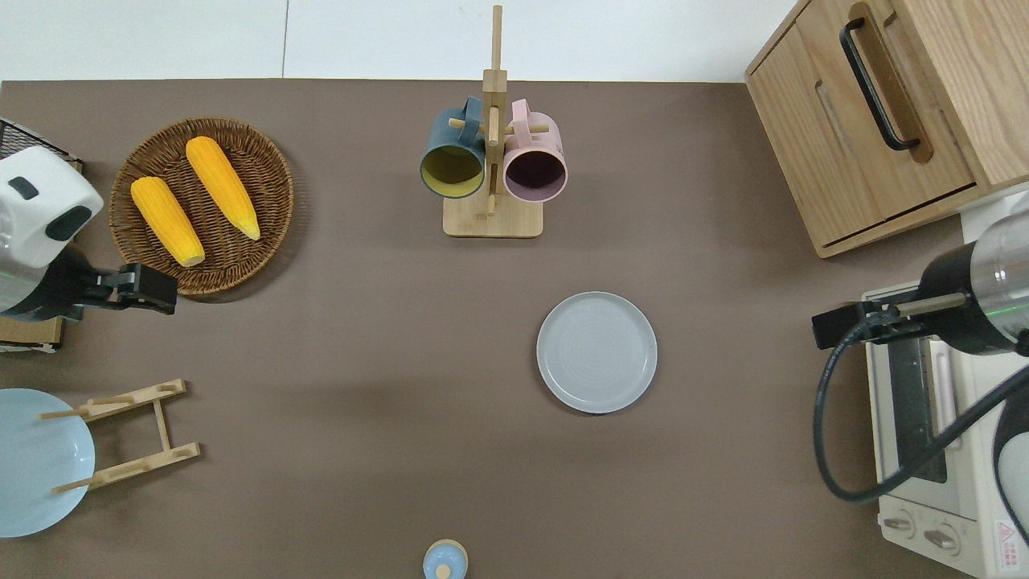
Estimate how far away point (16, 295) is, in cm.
39.6
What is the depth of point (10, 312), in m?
0.42
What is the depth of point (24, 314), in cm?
43.0
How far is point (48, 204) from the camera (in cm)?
39.3
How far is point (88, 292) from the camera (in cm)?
47.4
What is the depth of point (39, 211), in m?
0.39
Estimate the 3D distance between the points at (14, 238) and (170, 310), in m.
0.20
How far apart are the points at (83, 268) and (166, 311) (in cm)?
11.2
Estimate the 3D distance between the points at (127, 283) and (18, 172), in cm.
11.7
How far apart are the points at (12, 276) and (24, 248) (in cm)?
2.1
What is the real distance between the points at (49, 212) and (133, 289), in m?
0.10
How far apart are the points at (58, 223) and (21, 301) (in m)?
0.07
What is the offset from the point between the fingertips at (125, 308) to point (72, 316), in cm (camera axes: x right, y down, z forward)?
-4.0, 0.7, -1.7
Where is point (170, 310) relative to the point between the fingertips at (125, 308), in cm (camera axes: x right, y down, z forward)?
5.0, 0.1, -0.6
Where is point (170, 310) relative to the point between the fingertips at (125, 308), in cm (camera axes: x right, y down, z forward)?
5.0, 0.2, -0.6
